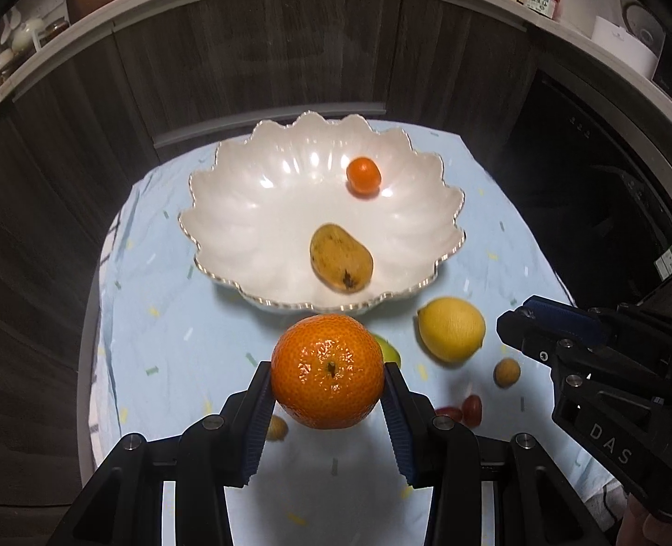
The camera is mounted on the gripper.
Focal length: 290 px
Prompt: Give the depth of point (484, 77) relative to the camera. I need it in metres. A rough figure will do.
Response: 0.55 metres

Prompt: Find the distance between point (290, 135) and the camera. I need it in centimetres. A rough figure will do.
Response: 34 centimetres

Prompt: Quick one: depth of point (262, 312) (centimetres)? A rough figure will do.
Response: 26 centimetres

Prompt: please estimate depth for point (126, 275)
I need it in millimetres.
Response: 269 millimetres

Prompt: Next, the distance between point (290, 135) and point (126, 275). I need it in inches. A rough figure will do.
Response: 11 inches

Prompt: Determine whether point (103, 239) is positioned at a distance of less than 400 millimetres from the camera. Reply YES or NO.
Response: NO

